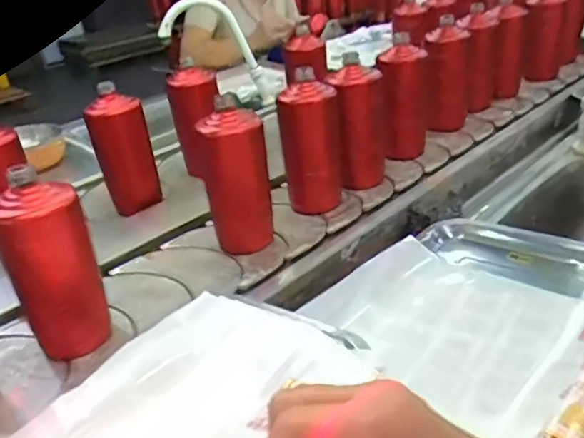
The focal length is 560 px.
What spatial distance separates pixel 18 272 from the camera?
0.528 metres

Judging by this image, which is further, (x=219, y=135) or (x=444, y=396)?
(x=219, y=135)

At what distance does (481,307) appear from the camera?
1.931 feet

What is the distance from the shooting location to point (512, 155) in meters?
0.963

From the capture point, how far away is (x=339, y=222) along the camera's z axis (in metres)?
0.732

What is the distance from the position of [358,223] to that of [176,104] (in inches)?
14.78

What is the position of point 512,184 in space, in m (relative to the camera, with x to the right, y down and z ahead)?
(0.397, -0.062, 1.006)

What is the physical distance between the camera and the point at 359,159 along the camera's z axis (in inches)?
31.80

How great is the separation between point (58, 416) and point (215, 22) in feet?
4.426

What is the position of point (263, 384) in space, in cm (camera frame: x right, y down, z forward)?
(-2.3, 13.5, 45.6)

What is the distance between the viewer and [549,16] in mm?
1102

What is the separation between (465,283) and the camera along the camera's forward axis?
2.068 feet

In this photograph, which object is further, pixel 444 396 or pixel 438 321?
pixel 438 321

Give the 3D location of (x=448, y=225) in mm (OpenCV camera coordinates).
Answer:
(199, 9, 709)

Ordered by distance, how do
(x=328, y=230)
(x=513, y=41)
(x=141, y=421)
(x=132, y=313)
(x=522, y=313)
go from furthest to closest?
(x=513, y=41) → (x=328, y=230) → (x=132, y=313) → (x=522, y=313) → (x=141, y=421)

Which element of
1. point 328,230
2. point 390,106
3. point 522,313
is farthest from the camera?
point 390,106

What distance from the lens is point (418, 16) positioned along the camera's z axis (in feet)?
3.798

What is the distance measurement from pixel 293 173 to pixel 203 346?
334 millimetres

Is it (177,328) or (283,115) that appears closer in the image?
(177,328)

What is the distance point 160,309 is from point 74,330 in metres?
0.104

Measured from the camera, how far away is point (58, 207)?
0.523 metres

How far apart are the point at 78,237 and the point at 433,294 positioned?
1.230 ft

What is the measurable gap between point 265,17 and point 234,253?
41.06 inches
